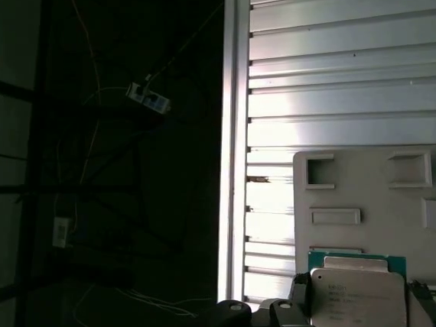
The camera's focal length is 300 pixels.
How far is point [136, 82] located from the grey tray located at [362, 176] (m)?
1.228 metres.

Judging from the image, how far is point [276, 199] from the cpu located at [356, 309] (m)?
0.236 metres.

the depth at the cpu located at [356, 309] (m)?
0.137 metres.

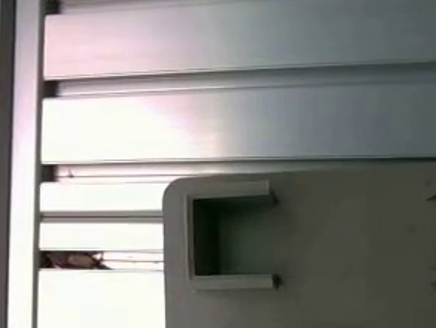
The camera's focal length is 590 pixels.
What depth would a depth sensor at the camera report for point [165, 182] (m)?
0.259 metres.

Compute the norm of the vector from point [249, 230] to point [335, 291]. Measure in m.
0.042 metres.

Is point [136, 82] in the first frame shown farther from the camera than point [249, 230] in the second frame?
Yes.

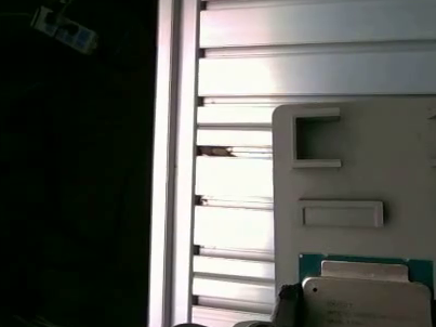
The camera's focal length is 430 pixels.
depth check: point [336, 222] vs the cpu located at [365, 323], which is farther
Point [336, 222].

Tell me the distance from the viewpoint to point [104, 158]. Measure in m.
1.208 metres.

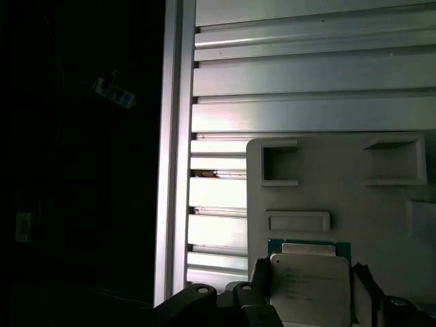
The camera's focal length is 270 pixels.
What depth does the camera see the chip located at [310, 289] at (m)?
0.137 metres.

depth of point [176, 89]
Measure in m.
0.286 metres.

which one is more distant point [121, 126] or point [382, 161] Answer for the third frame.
Point [121, 126].

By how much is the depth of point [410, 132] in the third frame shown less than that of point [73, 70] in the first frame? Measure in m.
1.199 metres.

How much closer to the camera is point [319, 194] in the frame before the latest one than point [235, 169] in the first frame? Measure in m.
0.087 metres.

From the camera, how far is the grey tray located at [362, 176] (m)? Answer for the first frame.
0.337 metres.

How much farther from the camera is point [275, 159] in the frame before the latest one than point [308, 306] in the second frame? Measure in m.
0.076 metres.

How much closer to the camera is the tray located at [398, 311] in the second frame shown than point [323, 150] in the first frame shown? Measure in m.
0.128 metres.

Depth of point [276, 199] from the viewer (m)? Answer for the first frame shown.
0.371 metres.

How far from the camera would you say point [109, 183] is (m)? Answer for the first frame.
1.391 metres.

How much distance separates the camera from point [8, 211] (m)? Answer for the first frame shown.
1.432 metres.

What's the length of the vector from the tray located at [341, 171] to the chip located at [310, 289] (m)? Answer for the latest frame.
0.134 metres.

